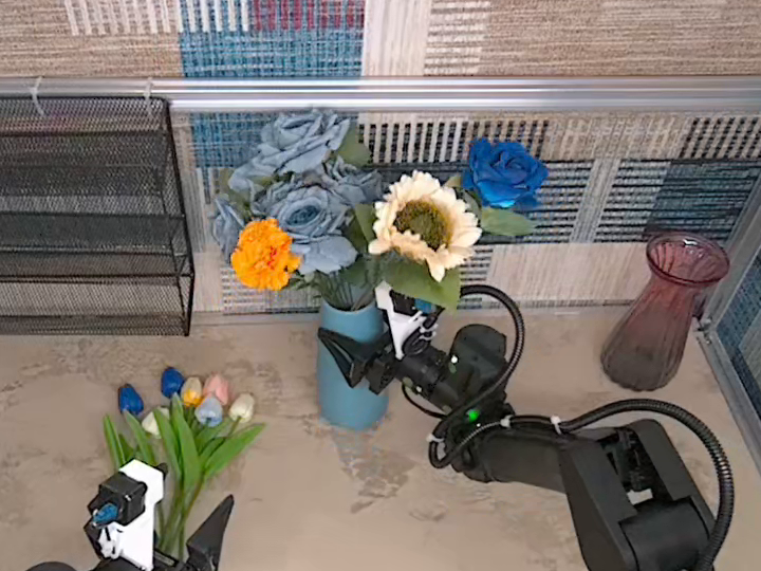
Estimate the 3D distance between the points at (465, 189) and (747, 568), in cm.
60.4
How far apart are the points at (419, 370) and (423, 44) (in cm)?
38.9
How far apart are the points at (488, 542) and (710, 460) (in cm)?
43.7
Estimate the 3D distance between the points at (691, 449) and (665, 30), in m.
0.533
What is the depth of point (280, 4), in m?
0.906
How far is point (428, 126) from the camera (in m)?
1.046
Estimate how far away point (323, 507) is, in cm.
103.7
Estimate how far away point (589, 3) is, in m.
0.917
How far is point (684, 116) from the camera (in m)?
1.044
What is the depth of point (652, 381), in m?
1.129
